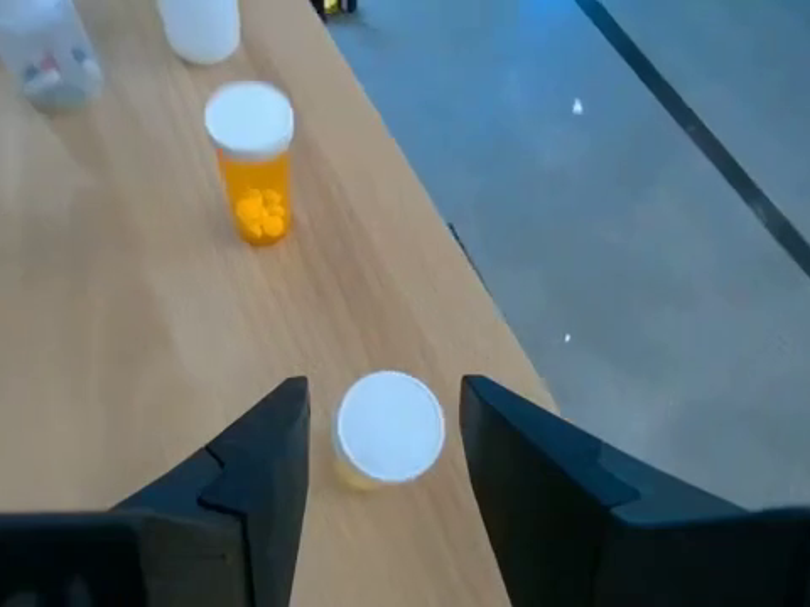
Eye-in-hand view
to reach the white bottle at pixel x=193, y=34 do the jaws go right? No.
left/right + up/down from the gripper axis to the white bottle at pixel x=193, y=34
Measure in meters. In the gripper frame, pointing the fingers straight at the white bottle at pixel x=193, y=34 calls for a shift of 0.075 m to the left and 0.083 m up.
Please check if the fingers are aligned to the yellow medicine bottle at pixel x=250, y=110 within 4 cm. No.
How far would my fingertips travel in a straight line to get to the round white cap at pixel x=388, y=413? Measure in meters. It's 0.023 m.
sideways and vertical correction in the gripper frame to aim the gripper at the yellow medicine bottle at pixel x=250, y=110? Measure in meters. You'd move 0.038 m to the left and 0.053 m up.
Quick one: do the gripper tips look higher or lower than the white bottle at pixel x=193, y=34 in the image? In the image, the gripper tips appear lower than the white bottle at pixel x=193, y=34.
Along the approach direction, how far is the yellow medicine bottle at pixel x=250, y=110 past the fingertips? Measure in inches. About 3.1 in.
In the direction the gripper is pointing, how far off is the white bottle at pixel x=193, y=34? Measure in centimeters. Estimated 16.5 cm.
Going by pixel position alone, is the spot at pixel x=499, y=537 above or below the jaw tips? In the photo, the spot at pixel x=499, y=537 is below the jaw tips.
